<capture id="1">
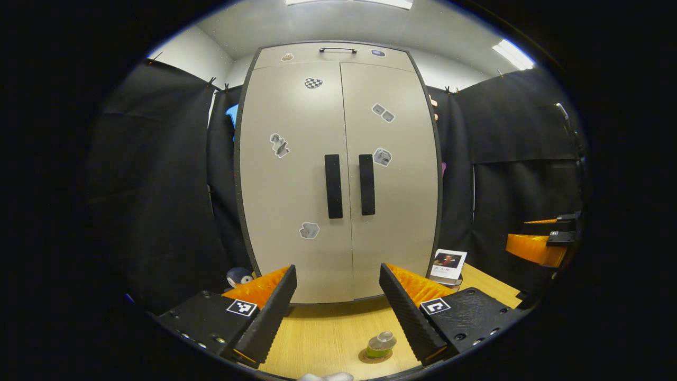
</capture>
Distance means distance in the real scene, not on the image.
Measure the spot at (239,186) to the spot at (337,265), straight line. 30.9 centimetres
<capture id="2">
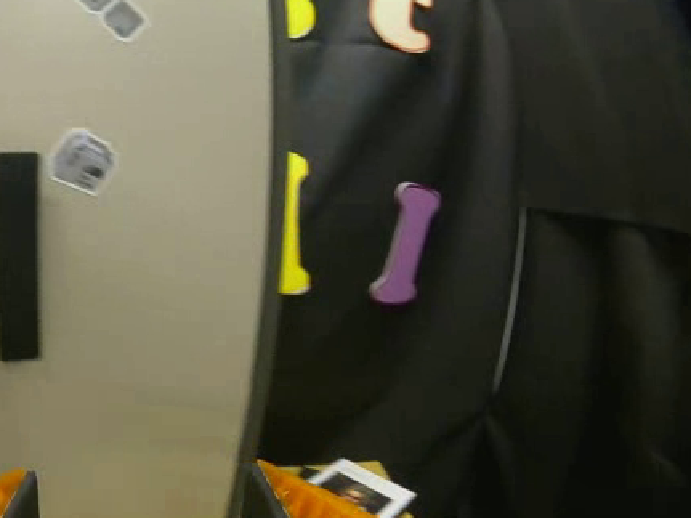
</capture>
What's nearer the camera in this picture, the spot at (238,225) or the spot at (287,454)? the spot at (238,225)
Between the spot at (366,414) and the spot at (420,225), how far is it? 50.8 centimetres
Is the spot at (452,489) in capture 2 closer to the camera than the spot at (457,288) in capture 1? no
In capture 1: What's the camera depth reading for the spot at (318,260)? 37.3 centimetres
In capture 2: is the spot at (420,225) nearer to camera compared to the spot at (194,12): no
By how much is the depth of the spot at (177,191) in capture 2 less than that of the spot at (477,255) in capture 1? 58.7 centimetres
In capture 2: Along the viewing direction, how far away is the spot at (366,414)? 112.3 centimetres
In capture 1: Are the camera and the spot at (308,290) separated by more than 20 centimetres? yes
